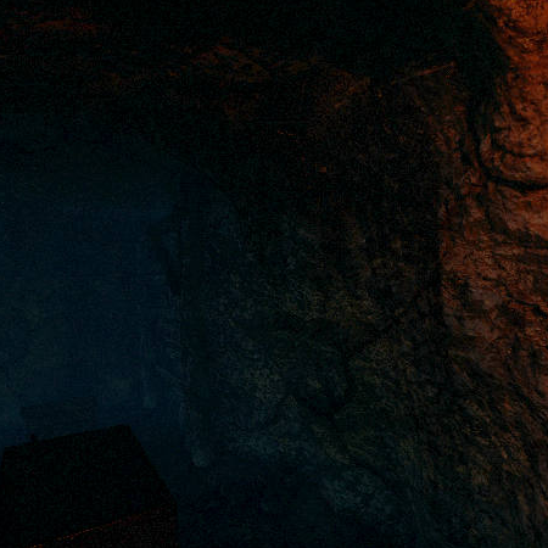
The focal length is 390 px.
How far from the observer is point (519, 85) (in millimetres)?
2404

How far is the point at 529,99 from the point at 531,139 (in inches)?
8.4

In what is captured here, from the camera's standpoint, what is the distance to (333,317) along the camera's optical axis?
4.06m

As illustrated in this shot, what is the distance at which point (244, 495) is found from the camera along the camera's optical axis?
4955 mm

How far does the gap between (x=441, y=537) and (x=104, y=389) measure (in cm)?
759

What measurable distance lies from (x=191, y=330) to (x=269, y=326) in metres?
1.57

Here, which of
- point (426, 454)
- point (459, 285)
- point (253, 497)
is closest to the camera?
point (459, 285)

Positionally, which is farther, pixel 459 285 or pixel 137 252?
pixel 137 252

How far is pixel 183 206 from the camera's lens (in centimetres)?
591

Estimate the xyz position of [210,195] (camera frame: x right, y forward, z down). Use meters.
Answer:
(-1.04, 6.19, -1.23)

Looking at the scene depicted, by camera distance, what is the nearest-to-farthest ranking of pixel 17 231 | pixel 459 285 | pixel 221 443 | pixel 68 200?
1. pixel 459 285
2. pixel 221 443
3. pixel 68 200
4. pixel 17 231

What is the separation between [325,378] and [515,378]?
195cm

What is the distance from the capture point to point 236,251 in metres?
5.83

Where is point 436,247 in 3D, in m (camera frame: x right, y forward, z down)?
(1.21, 3.14, -0.19)

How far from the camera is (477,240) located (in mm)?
2824

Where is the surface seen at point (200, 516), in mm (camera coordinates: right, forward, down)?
(-923, 4605, 3039)

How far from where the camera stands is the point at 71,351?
26.5ft

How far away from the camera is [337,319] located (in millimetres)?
4038

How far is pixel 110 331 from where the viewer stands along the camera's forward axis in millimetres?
8823

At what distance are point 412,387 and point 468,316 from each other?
957mm

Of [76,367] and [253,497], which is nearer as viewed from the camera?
[253,497]

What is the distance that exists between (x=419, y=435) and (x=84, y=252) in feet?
25.5
